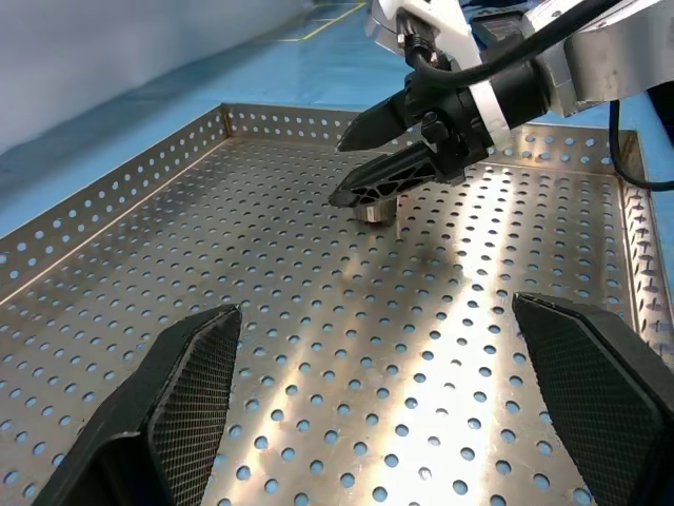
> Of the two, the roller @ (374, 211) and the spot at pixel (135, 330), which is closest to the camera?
the spot at pixel (135, 330)
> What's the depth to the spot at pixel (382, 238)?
around 31.1 centimeters
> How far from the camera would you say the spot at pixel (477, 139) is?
around 24.3 centimeters
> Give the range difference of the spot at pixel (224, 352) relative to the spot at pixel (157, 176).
around -30.2 centimeters
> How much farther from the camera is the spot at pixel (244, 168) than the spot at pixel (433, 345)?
around 18.1 centimeters
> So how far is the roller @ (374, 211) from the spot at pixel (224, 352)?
around 23.1 centimeters
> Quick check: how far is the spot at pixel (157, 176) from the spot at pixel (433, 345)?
around 30.2 centimeters
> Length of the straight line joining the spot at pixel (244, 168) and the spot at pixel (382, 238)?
around 18.0 centimeters
